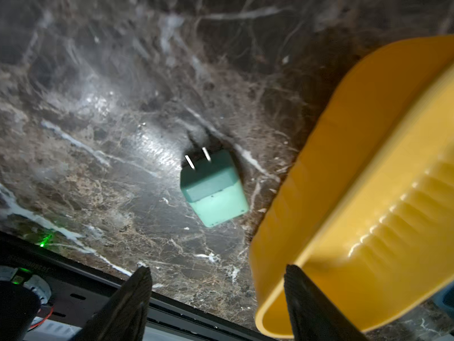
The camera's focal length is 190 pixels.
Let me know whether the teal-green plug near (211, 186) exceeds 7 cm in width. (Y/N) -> N
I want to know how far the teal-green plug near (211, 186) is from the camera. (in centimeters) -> 13.4
